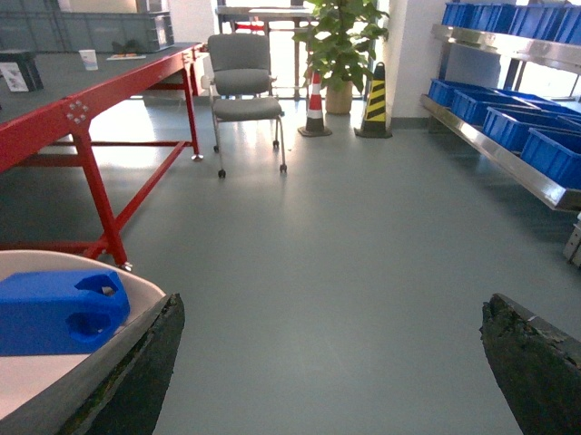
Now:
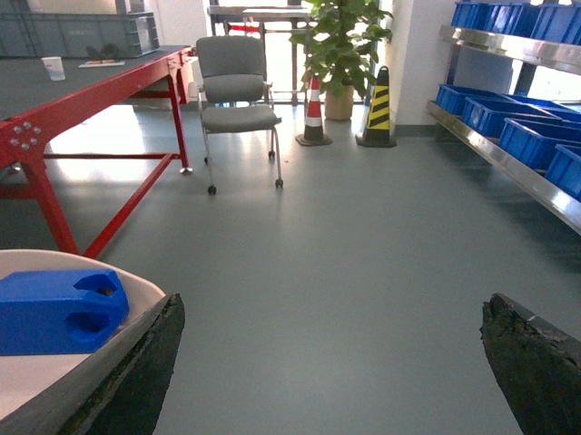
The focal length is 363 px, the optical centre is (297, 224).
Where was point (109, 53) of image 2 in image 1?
[131, 48]
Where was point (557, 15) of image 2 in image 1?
[530, 15]
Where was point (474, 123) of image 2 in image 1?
[462, 113]
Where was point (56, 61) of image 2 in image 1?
[91, 53]
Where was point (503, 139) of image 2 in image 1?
[486, 126]
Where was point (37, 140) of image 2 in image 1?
[85, 117]
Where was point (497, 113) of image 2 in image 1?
[481, 103]
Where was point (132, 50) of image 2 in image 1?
[152, 45]
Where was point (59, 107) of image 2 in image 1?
[100, 90]
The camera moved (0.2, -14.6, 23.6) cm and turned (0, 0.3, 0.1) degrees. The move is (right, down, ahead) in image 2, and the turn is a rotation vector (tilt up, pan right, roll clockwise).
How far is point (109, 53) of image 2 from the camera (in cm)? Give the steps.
In image 1: (131, 48)
Lens distortion: small
Without the rotation = (131, 48) rotated by (0, -0.3, -0.1) degrees = (128, 48)
Parallax in x = 128 - 109 = 19 px
Pixels from centre = 128 - 297 = -169 px
Depth = (focal length × move right - pixels from centre × move ahead) / parallax = (363 × 0.2 - (-169) × 23.6) / 19 = (72.6 - (-3988.4)) / 19 = 4061 / 19 = 213.7 cm
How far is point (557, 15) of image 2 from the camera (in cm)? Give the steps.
In image 1: (530, 15)
Lens distortion: small
Without the rotation = (530, 15) rotated by (0, -0.3, -0.1) degrees = (527, 15)
Parallax in x = 527 - 557 = -30 px
Pixels from centre = 527 - 297 = 230 px
Depth = (focal length × move right - pixels from centre × move ahead) / parallax = (363 × 0.2 - 230 × 23.6) / (-30) = (72.6 - 5428) / (-30) = -5355.4 / (-30) = 178.5 cm
